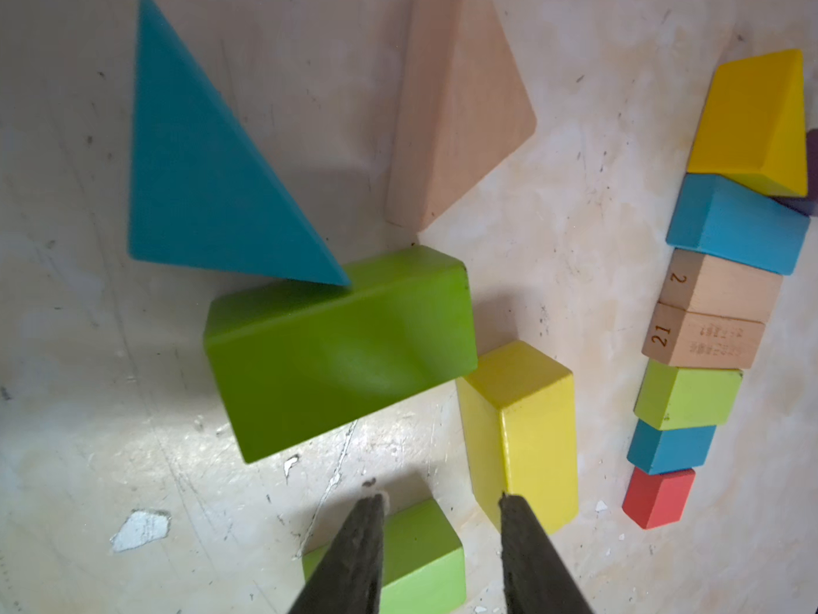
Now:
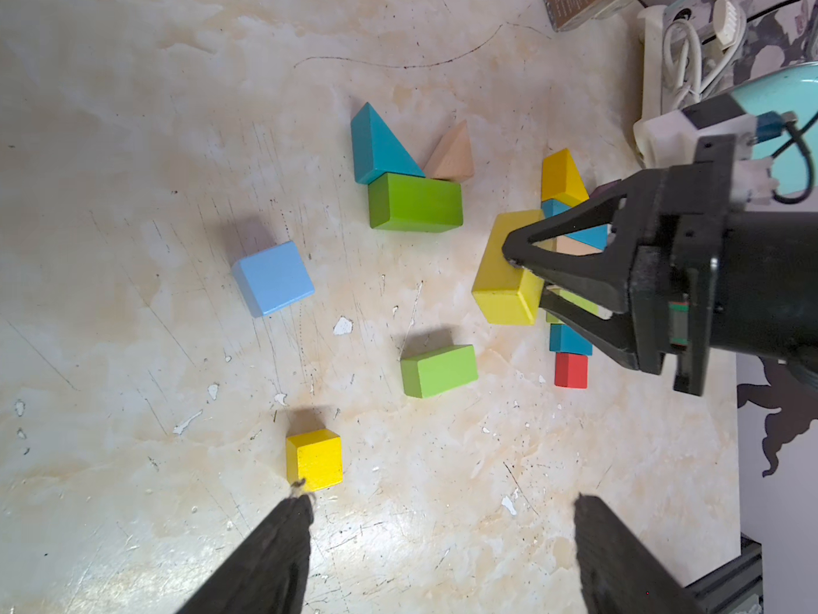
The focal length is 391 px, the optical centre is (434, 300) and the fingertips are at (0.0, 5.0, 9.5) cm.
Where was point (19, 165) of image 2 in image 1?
out of view
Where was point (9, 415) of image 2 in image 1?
out of view
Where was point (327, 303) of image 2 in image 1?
[87, 493]
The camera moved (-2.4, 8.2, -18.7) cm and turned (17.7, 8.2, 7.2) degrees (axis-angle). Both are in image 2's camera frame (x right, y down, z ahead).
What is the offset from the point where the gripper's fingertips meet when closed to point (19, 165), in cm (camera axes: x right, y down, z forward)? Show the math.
In image 1: out of view, so can't triangulate
Depth ≈ 17.5 cm
Right of the camera ≈ -18.7 cm
Down from the camera ≈ -5.6 cm
Offset = (right, down, depth) - fingertips = (-18.7, -5.6, 17.5) - (0.0, 5.0, 9.5) = (-18.7, -10.6, 8.0) cm
Is that point where the fingertips would close? no
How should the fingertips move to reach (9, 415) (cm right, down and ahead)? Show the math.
In image 1: out of view, so can't triangulate
Depth ≈ 16.9 cm
Right of the camera ≈ -18.5 cm
Down from the camera ≈ 4.7 cm
Offset = (right, down, depth) - fingertips = (-18.5, 4.7, 16.9) - (0.0, 5.0, 9.5) = (-18.5, -0.3, 7.4) cm
Is that point where the fingertips would close? no
